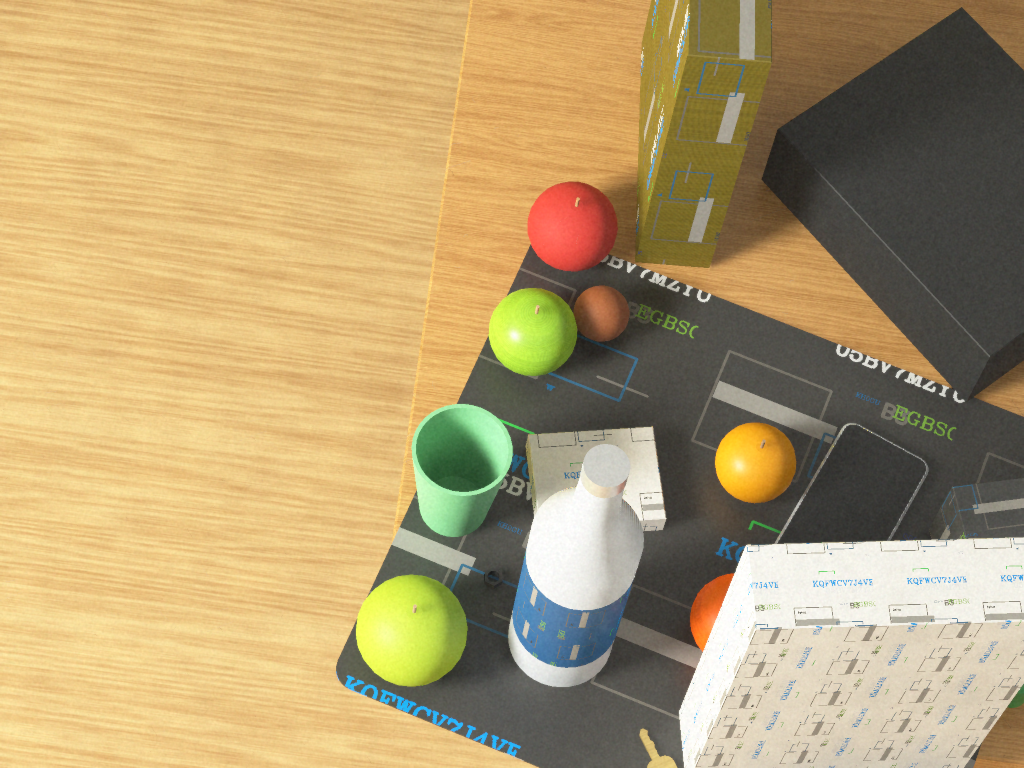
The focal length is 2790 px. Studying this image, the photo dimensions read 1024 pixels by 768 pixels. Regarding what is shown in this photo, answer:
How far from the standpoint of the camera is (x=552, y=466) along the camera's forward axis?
81.14 inches

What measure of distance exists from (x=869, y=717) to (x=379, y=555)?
1.107m

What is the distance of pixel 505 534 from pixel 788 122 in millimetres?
391

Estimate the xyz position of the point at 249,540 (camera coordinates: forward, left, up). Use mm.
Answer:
(2905, 274, -163)

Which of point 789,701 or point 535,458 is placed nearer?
point 789,701

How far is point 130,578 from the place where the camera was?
2875mm

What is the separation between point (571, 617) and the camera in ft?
6.192

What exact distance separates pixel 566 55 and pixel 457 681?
21.49 inches

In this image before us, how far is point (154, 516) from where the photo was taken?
2908 millimetres

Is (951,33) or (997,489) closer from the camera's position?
(997,489)

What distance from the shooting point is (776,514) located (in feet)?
6.835

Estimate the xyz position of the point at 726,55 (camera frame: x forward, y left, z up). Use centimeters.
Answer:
(191.0, -14.7, 22.5)

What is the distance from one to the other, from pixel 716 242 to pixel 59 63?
4.047 feet

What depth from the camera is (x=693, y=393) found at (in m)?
2.123

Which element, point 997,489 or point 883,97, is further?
point 883,97

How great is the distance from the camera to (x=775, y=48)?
227.1 cm

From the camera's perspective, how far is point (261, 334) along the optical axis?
301.2cm
